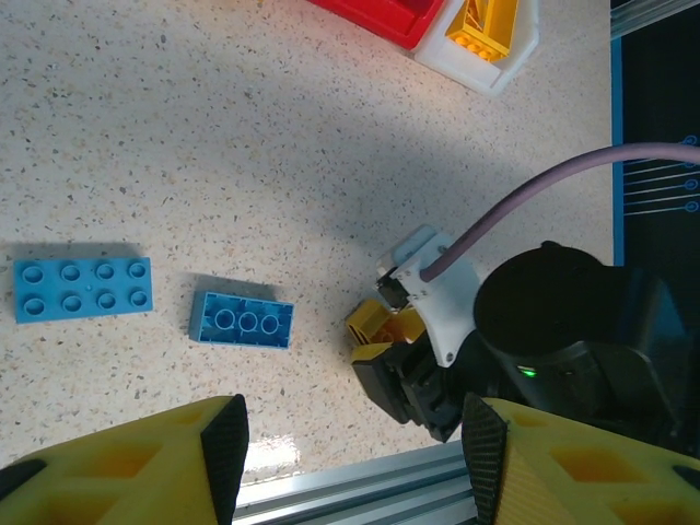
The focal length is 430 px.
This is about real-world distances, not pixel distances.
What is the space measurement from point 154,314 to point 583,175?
62.9 cm

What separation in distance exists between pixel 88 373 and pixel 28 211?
0.312ft

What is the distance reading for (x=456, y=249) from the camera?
0.242m

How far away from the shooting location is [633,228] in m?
0.735

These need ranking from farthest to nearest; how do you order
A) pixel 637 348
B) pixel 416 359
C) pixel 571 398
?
pixel 416 359 > pixel 571 398 > pixel 637 348

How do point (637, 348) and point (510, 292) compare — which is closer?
point (637, 348)

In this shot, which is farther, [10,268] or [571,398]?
[10,268]

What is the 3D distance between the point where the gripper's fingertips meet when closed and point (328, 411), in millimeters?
262

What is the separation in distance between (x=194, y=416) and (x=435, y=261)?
0.194 meters

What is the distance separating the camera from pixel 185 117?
28.2 centimetres

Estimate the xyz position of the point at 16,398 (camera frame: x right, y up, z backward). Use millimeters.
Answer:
(-175, -72, -221)

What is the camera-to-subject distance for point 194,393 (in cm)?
27.7

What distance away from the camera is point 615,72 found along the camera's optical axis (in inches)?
30.41

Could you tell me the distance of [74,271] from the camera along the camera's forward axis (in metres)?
0.224

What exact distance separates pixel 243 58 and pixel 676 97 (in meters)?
0.756

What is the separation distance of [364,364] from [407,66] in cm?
29.3

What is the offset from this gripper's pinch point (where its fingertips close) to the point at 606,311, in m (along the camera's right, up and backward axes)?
(0.094, 0.016, -0.063)

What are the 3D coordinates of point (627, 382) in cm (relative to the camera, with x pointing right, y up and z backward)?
(10.6, -4.6, -16.1)

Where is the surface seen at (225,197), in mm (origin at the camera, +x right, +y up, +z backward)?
(-87, 45, -297)

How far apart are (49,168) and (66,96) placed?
0.143ft

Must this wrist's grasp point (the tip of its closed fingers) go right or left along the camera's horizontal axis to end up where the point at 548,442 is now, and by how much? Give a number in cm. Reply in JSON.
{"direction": "right", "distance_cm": 3.1}

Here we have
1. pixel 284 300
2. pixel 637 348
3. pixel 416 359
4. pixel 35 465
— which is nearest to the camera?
pixel 35 465

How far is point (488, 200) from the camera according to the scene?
48.7cm

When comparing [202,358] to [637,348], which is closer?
[637,348]

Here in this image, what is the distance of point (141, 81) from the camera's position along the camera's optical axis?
0.267 m

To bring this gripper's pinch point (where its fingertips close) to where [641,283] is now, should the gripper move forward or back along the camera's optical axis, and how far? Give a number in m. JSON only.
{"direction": "forward", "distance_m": 0.063}

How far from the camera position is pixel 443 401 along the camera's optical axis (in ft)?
0.896
